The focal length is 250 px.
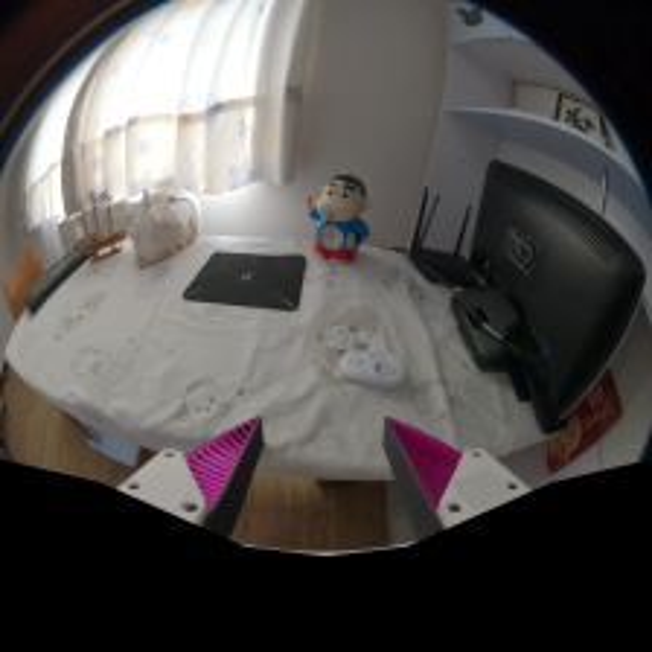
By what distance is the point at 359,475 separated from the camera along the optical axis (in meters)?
0.294

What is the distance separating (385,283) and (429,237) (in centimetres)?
44.9

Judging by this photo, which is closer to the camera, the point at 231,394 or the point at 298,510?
the point at 231,394

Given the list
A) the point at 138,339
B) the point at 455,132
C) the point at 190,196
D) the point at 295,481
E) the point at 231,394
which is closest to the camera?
the point at 231,394

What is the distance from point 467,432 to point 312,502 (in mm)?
835

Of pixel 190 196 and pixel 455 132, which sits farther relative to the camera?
pixel 190 196

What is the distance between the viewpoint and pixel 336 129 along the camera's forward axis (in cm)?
67.8

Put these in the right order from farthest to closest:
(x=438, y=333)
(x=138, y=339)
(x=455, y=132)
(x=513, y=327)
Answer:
(x=455, y=132) → (x=438, y=333) → (x=513, y=327) → (x=138, y=339)

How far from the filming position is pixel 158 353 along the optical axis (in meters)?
0.363

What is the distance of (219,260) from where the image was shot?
59.0 cm

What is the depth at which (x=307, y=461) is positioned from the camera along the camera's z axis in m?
0.292

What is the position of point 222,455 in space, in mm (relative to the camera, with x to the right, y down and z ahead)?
(-49, 62, 102)

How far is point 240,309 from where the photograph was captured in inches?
18.58

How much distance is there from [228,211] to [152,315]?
62.2 cm

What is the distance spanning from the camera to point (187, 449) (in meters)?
0.279

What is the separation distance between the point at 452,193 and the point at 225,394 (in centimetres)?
94.0

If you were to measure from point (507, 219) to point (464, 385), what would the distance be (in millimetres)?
351

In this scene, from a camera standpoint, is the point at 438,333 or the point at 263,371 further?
the point at 438,333

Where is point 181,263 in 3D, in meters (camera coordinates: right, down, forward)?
(-0.370, -0.158, 0.564)

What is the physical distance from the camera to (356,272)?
62.3cm

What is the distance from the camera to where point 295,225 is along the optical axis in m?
0.926

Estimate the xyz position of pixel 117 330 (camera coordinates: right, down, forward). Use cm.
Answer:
(-41.3, 1.1, 37.5)

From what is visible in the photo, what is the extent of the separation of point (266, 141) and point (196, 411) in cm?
82.1
